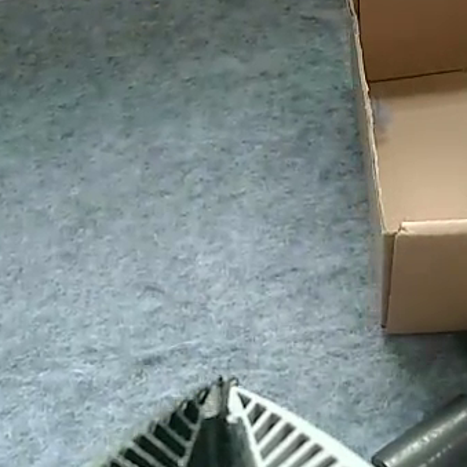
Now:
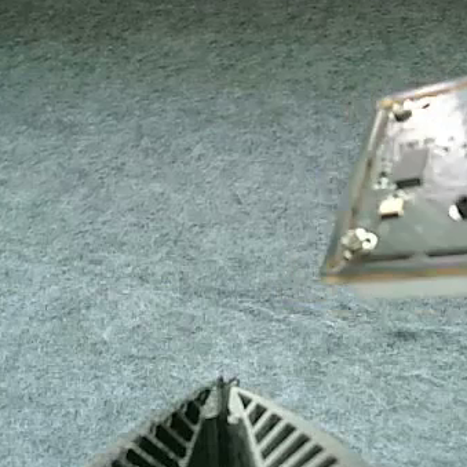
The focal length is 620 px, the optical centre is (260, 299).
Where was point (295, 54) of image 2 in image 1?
[9, 112]
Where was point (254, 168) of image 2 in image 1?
out of view
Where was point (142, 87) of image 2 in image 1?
out of view
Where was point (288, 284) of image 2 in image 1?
[33, 344]
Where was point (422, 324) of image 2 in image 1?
[166, 346]
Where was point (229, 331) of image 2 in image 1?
out of view
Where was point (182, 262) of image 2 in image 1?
out of view
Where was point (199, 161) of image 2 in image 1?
out of view
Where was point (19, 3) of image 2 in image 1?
out of view
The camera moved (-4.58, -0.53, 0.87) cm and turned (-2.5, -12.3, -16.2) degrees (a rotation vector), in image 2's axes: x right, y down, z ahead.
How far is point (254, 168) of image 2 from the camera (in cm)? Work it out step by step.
Match in image 1: out of view, so can't triangulate
Depth by eye ~ 29.1 cm
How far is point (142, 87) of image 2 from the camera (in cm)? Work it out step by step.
Match in image 1: out of view, so can't triangulate
Depth by eye ~ 34.8 cm
